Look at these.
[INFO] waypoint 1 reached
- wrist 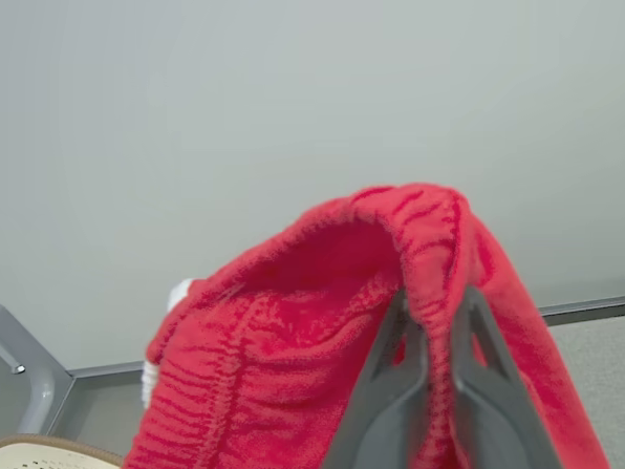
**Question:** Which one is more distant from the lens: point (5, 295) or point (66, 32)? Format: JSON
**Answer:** {"value": "point (5, 295)"}

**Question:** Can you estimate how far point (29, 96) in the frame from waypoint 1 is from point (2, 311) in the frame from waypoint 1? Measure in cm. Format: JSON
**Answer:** {"value_cm": 32.0}

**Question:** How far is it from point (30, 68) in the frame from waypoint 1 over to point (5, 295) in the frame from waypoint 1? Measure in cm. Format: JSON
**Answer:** {"value_cm": 32.3}

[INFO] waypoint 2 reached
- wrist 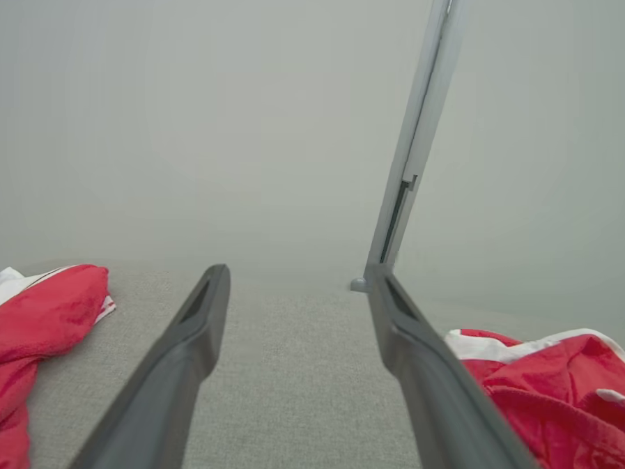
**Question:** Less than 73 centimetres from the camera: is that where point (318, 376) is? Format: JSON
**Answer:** {"value": true}

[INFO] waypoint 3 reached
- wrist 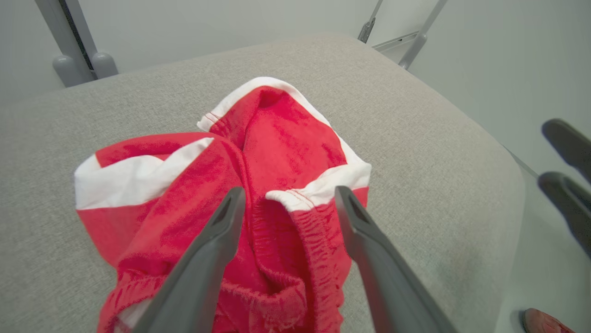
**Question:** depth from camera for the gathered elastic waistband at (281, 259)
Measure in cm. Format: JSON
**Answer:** {"value_cm": 12.6}

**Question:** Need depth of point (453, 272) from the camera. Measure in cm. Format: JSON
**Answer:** {"value_cm": 21.3}

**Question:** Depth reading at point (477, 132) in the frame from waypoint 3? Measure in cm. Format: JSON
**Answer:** {"value_cm": 39.0}

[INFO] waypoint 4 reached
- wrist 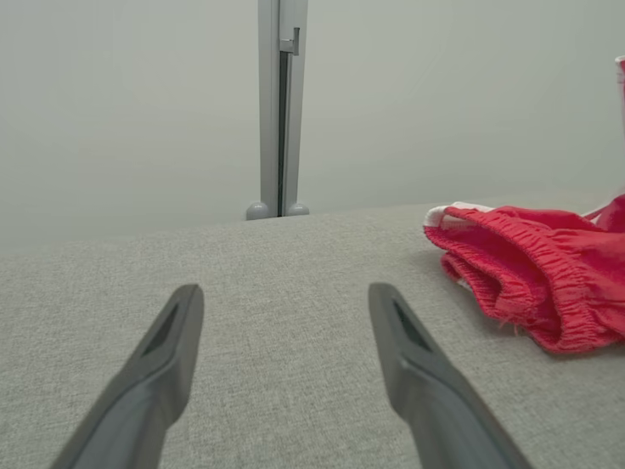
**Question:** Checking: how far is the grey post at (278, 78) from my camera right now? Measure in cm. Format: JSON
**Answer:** {"value_cm": 63.7}

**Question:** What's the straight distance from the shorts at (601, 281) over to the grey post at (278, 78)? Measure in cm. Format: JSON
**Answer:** {"value_cm": 53.3}

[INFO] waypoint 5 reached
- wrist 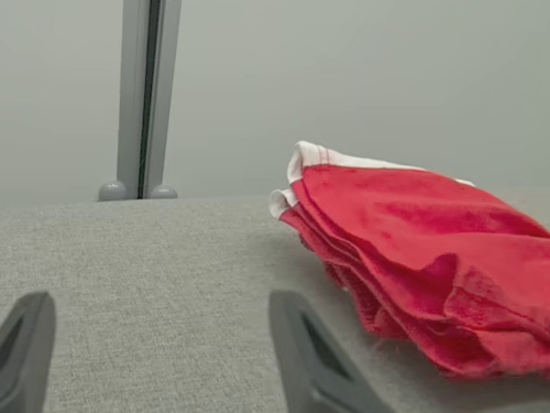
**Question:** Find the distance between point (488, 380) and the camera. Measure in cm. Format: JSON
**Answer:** {"value_cm": 26.5}

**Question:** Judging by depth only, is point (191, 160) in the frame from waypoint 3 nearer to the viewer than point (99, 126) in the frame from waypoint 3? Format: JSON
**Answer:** {"value": true}

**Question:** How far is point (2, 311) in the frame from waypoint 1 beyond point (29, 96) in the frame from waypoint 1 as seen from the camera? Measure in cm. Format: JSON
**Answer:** {"value_cm": 19.5}

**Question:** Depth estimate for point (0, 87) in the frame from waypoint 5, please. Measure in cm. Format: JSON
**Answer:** {"value_cm": 59.9}

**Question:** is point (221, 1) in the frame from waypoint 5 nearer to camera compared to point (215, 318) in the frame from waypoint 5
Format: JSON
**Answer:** {"value": false}

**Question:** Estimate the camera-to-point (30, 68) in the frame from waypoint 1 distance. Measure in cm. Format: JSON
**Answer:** {"value_cm": 51.8}

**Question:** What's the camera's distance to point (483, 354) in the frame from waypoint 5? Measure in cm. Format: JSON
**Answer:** {"value_cm": 23.6}

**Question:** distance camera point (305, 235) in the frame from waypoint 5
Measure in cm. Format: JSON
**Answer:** {"value_cm": 29.9}

